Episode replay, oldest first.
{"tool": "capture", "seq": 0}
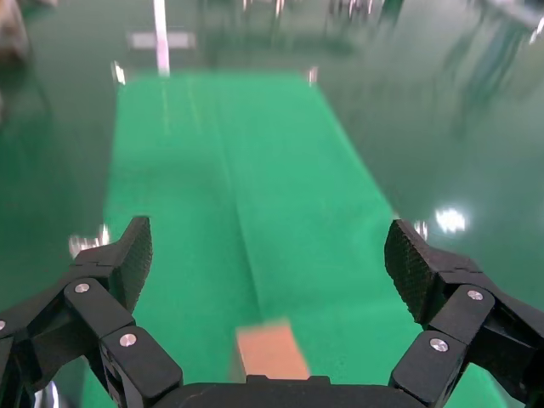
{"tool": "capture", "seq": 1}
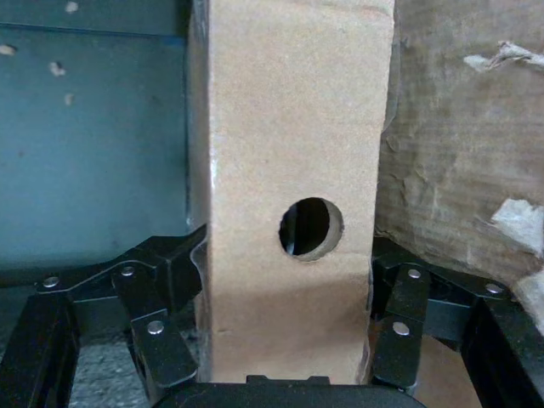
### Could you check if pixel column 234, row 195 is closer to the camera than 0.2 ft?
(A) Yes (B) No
B

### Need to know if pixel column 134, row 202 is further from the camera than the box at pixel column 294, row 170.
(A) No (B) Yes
B

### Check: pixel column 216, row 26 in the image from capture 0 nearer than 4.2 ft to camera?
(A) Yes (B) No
B

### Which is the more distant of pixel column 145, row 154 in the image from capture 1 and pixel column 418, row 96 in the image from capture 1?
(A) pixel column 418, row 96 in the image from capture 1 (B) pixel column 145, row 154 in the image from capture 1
B

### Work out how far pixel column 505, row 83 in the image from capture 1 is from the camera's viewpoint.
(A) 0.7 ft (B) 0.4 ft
B

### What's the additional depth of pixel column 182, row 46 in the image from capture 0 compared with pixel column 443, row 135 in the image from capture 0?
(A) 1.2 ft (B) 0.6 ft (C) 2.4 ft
C

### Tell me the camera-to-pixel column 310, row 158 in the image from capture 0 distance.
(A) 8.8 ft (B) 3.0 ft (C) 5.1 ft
B

